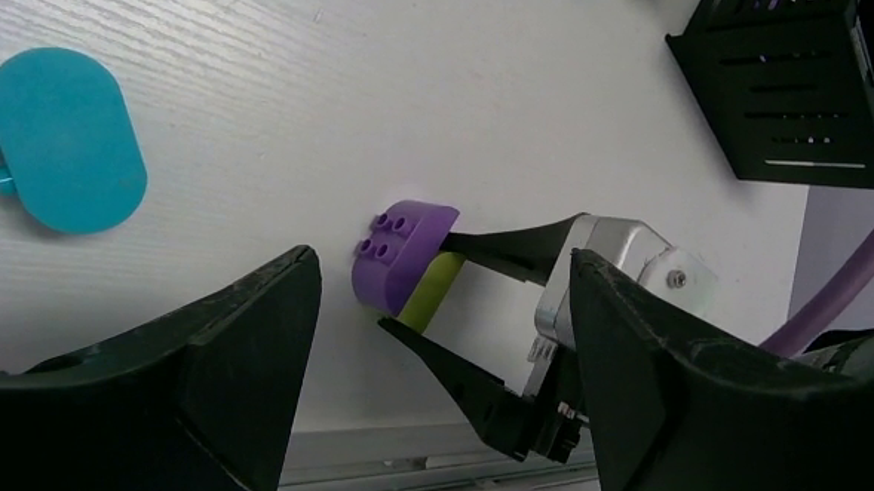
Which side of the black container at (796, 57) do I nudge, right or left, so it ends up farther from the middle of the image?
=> left
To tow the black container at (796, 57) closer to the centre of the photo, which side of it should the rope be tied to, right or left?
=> left
